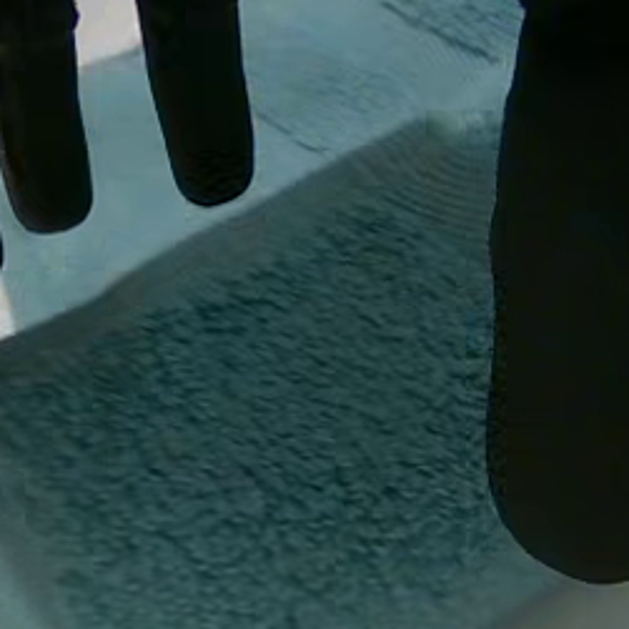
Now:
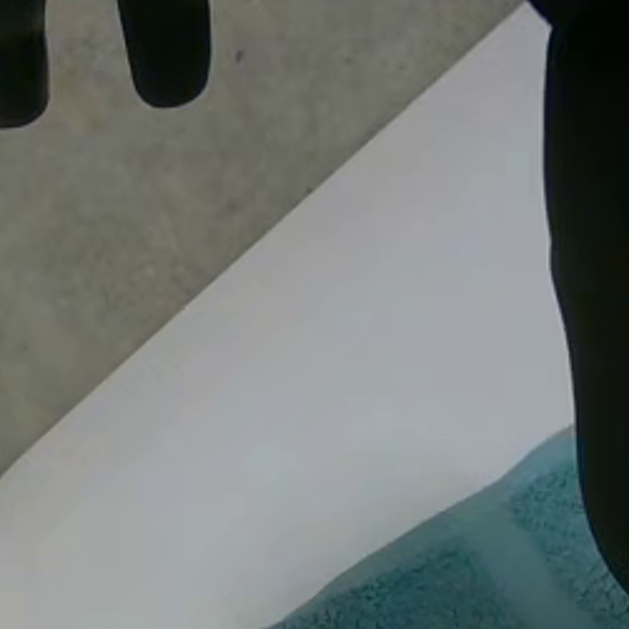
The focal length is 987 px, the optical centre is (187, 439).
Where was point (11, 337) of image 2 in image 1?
out of view
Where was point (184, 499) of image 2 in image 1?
out of view
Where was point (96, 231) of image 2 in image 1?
out of view
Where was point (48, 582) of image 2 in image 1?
out of view
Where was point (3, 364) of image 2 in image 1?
out of view
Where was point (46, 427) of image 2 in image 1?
out of view
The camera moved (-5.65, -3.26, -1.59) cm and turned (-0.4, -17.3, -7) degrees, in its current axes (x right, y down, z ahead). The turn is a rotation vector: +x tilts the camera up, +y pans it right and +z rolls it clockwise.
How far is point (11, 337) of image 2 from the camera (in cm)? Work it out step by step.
Same point in image 1: out of view, so can't triangulate
Estimated depth: about 68.7 cm
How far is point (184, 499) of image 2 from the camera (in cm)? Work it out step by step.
Same point in image 1: out of view, so can't triangulate
Estimated depth: about 46.7 cm
